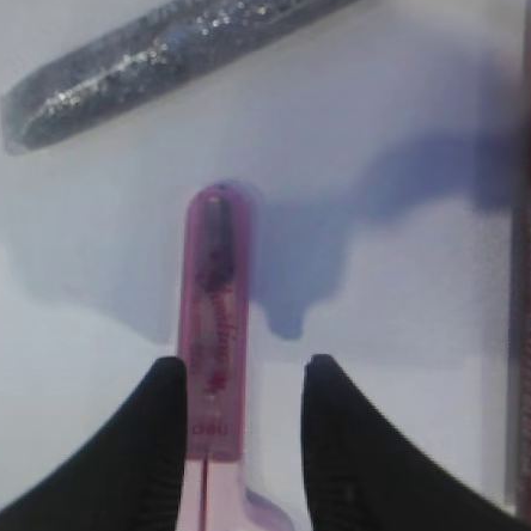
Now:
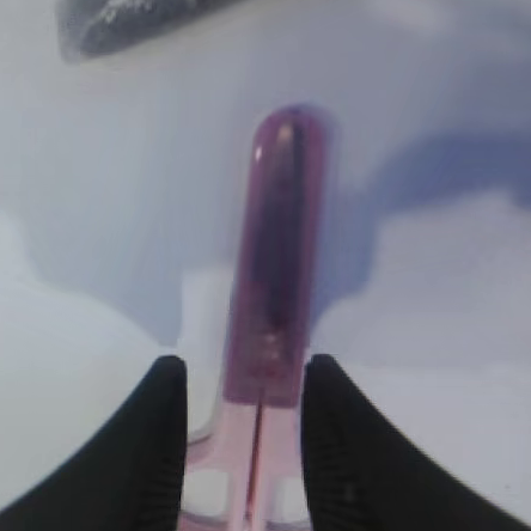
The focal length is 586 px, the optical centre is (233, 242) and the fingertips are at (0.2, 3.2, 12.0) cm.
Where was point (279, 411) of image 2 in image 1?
[223, 465]
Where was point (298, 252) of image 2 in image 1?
[232, 315]
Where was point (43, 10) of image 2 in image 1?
out of view
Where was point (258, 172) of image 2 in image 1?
[192, 243]
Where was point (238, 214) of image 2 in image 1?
[177, 281]
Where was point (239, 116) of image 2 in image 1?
[172, 193]
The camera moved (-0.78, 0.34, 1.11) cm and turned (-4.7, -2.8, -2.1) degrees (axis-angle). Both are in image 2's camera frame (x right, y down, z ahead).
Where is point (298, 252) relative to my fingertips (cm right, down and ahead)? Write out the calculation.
Match in image 1: (232, 315)
Lens distortion: small
With the camera's turn undone = (232, 315) rotated by (4.7, 2.8, 2.1) degrees = (259, 267)
Parallax in x = 259 - 298 = -39 px
Pixels from centre = 259 - 233 = 26 px
Depth = (focal length * move right - pixels from centre * move ahead) / parallax = (586 * (-0.78) - 26 * 1.11) / (-39) = (-457.08 - 28.86) / (-39) = -485.94 / (-39) = 12.5 cm
Right of the camera = (x - centre x) * depth / focal length = (298 - 233) * 12.5 / 586 = 1.4 cm
Down from the camera = (y - centre y) * depth / focal length = (252 - 242) * 12.5 / 586 = 0.2 cm
Offset = (right, down, depth) - fingertips = (1.4, 0.2, 12.5) - (0.2, 3.2, 12.0) = (1.2, -3.0, 0.5) cm
Between the fingers? no
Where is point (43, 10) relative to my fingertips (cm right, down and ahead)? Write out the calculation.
Match in image 1: out of view, so can't triangulate
Estimated depth: about 11.0 cm
Right of the camera = (x - centre x) * depth / focal length = (43 - 233) * 11.0 / 586 = -3.6 cm
Down from the camera = (y - centre y) * depth / focal length = (10 - 242) * 11.0 / 586 = -4.4 cm
Offset = (right, down, depth) - fingertips = (-3.6, -4.4, 11.0) - (0.2, 3.2, 12.0) = (-3.8, -7.6, -1.0) cm
Between the fingers? no
